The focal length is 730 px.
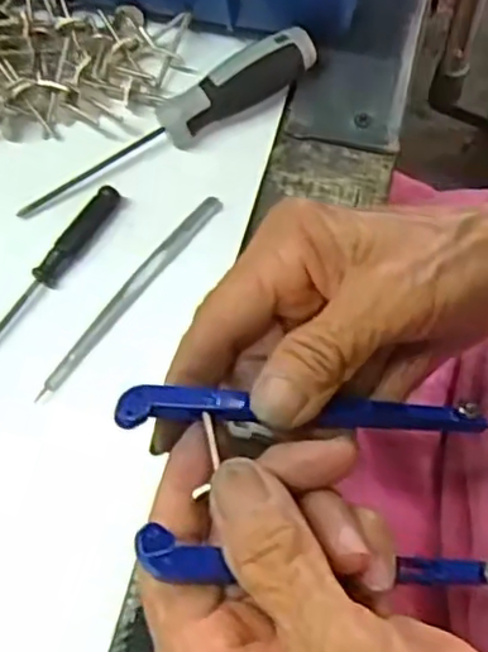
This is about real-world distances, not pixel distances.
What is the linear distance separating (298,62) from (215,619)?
0.237m

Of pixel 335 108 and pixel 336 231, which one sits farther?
pixel 335 108

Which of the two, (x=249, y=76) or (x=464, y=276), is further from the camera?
(x=249, y=76)

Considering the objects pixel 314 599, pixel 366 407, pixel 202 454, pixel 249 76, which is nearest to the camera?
pixel 314 599

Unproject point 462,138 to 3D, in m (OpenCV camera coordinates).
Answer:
(0.341, -0.293, 1.109)

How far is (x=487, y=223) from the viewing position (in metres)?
0.225

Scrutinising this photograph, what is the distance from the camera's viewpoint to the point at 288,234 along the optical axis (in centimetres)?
22.4

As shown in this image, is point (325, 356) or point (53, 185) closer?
point (325, 356)

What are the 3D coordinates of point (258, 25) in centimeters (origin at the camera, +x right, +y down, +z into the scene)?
(0.7, -14.5, 34.3)

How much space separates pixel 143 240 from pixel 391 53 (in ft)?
0.476

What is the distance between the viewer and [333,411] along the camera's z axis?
0.229 meters

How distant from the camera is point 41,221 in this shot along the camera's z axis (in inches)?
12.41

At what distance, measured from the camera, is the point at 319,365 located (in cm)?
21.4

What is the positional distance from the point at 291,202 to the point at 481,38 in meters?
1.099

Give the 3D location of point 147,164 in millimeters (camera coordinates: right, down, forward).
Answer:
(-43, -72, 325)

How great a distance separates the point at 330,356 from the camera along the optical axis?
21.4 cm

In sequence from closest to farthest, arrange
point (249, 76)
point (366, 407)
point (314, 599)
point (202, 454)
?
point (314, 599), point (202, 454), point (366, 407), point (249, 76)

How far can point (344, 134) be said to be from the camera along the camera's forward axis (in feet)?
1.048

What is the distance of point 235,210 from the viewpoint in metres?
0.314

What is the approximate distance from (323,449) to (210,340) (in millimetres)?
47

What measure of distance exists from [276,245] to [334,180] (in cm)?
10.5

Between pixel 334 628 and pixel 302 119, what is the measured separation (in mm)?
228

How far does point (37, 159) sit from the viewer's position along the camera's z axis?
0.333 metres
